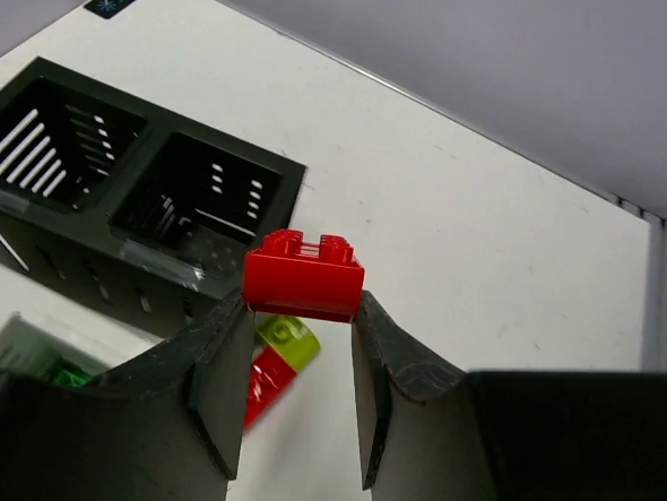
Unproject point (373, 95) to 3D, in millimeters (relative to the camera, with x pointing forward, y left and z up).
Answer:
(527, -47, 184)

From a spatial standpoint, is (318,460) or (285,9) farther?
(285,9)

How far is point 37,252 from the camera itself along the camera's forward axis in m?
0.26

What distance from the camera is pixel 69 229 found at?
0.23 metres

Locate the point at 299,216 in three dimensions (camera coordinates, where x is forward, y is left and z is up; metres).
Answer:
(0.422, 0.033, 0.032)

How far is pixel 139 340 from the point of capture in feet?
0.70

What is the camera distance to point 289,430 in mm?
332

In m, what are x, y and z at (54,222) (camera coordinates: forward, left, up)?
(0.229, 0.148, 0.015)

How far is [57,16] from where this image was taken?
46.4cm

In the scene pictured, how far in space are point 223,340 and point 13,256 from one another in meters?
0.26

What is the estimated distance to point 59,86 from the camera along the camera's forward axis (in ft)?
0.89

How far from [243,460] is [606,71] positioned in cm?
52.5

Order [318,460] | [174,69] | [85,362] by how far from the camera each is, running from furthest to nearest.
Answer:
1. [174,69]
2. [318,460]
3. [85,362]

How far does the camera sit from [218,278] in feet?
0.78

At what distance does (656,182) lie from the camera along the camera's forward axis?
0.55 m

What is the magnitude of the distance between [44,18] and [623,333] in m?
0.68

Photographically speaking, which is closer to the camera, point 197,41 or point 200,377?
point 200,377

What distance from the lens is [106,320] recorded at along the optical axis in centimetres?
21.3

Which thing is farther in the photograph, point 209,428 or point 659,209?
point 659,209

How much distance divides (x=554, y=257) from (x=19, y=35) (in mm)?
597

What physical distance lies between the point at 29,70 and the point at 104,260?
0.14 meters

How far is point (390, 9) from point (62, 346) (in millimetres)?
498

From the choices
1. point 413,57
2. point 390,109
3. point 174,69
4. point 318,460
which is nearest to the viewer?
point 318,460
